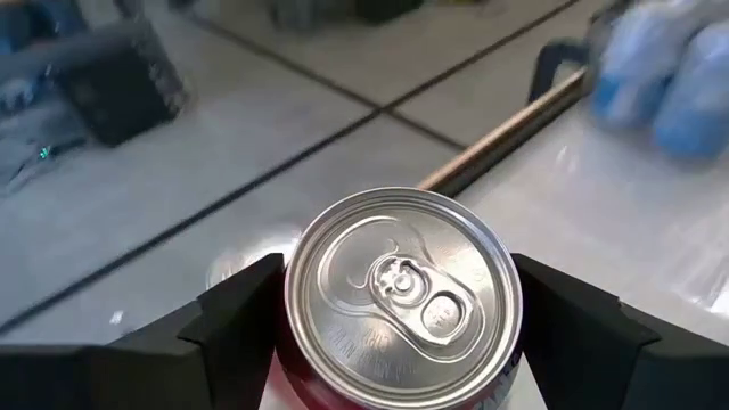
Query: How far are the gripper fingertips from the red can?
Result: Approximately 2.7 cm.
